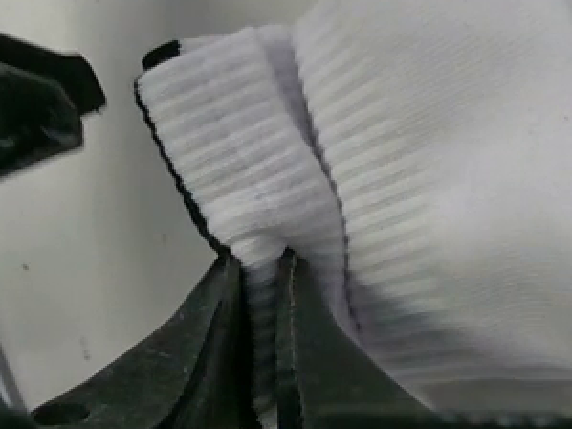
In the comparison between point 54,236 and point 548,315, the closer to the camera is point 548,315.
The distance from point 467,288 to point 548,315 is 1.3 cm.
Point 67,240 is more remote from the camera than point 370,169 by 14.5 cm.
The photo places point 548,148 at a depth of 11.0 cm.
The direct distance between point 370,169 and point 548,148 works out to 3.2 cm.
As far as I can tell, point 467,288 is 12.0 cm from the camera.
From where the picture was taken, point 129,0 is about 21.7 cm away.
